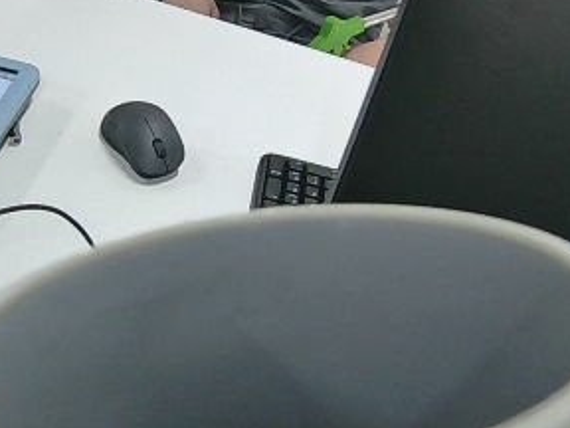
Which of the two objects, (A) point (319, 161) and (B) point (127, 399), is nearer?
(B) point (127, 399)

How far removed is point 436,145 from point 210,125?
534 millimetres

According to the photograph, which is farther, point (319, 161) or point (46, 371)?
point (319, 161)

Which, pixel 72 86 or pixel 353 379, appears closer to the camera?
pixel 353 379

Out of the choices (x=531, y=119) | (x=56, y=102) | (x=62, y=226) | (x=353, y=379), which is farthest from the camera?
(x=56, y=102)

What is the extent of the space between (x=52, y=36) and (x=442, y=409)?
988 millimetres

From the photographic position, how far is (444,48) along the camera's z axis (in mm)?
443

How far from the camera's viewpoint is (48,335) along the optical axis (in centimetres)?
13.2

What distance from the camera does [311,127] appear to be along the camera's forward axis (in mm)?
1036

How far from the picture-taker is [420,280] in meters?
0.143

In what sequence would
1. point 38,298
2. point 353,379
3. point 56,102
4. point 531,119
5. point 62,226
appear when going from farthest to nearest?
point 56,102 > point 62,226 > point 531,119 > point 353,379 > point 38,298

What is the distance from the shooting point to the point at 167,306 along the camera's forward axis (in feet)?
0.478

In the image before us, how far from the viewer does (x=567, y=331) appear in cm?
12.7

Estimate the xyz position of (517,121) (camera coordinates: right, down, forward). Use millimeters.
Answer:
(120, -48, 480)

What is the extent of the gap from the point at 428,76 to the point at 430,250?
1.064 ft

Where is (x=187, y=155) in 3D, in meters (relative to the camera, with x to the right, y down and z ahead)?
(-0.101, -0.060, 0.941)

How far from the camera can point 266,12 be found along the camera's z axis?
4.888ft

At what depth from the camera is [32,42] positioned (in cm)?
103.6

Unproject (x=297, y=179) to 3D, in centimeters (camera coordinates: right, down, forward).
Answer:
(1.3, -3.5, 92.7)

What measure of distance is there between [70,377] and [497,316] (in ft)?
0.208

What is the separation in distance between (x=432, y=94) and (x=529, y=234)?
336mm

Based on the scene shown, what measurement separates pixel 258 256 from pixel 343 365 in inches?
0.89

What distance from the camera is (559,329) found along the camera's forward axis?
0.129 m
